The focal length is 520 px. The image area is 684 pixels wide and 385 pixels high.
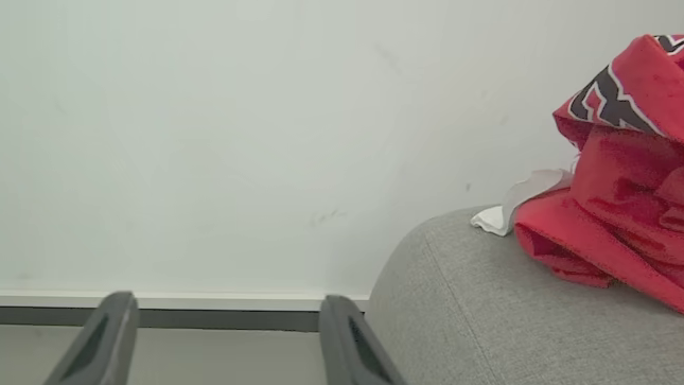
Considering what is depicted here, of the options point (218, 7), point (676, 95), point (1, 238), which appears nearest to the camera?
point (676, 95)

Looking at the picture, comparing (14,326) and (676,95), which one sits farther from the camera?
(14,326)

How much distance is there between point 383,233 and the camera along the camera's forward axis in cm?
79.0

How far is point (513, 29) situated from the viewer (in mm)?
696

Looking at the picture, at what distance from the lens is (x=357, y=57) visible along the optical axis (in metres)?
0.690

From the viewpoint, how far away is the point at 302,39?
0.674 m

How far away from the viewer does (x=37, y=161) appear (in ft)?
2.274

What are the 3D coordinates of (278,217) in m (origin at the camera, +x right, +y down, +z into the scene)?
(-0.094, 0.036, 0.764)

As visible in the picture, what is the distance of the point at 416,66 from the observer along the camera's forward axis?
2.303ft

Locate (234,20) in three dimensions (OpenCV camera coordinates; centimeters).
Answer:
(-13.3, -20.9, 65.6)

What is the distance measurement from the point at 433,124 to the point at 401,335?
0.378 meters

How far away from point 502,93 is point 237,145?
1.130ft

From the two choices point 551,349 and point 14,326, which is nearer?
point 551,349

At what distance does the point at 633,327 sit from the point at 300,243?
51.4 cm

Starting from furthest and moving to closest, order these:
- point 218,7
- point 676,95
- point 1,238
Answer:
1. point 1,238
2. point 218,7
3. point 676,95

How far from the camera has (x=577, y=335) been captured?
0.327 meters

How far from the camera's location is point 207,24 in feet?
2.147

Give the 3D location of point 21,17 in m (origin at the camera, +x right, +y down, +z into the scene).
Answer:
(-0.401, -0.226, 0.623)

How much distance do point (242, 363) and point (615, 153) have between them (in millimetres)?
597

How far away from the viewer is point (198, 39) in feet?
2.164

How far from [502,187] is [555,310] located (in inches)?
17.11

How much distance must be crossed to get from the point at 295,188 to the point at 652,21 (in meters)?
0.465

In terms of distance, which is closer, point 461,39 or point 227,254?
point 461,39
